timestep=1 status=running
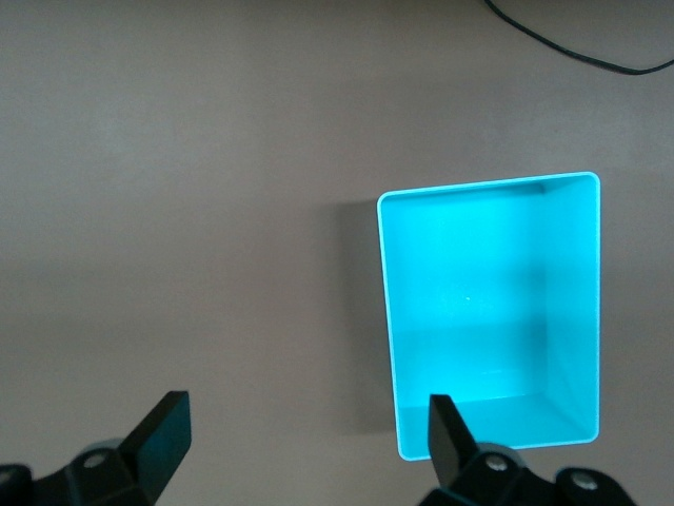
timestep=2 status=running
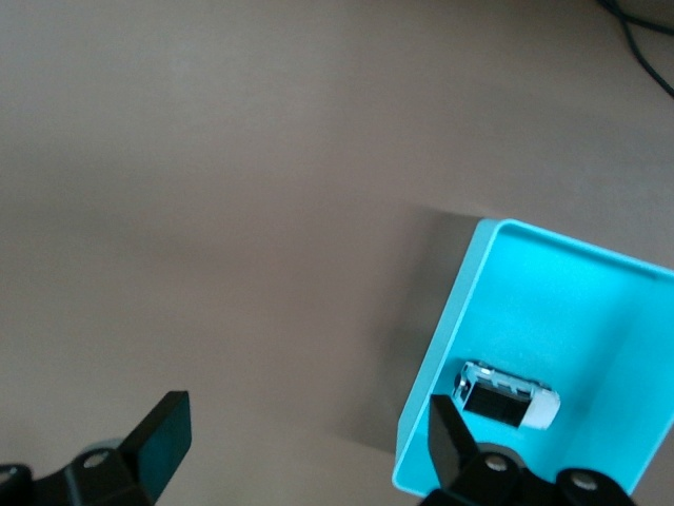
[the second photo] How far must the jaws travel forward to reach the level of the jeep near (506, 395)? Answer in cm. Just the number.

28.5

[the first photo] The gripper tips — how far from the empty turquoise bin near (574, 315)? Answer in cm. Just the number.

44.2

